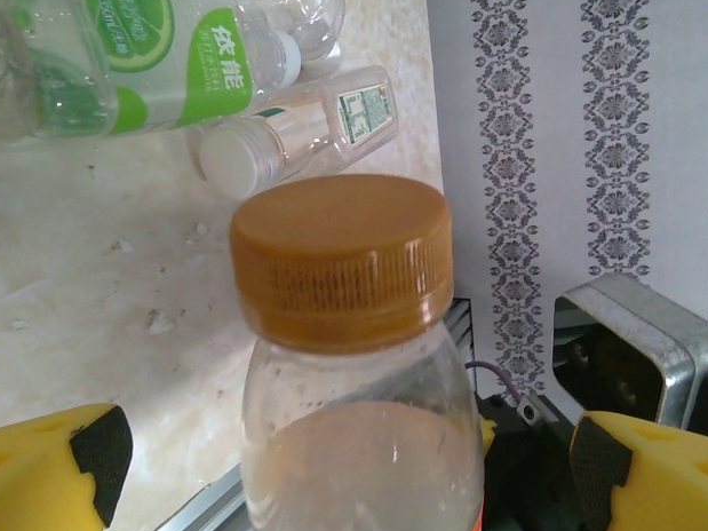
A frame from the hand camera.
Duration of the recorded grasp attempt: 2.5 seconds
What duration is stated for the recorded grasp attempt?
2.5 seconds
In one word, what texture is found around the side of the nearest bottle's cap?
Ridged
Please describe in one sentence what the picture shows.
A capped transparent bottle stands between two yellow gripper fingers with dark pads, while other plastic bottles lie on a pale surface behind it.
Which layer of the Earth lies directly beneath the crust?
The mantle
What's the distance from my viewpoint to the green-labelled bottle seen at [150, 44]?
0.159 m
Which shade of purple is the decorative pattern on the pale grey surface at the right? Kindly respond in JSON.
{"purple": false, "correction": "The decorative pattern is dark grey to black, not purple."}
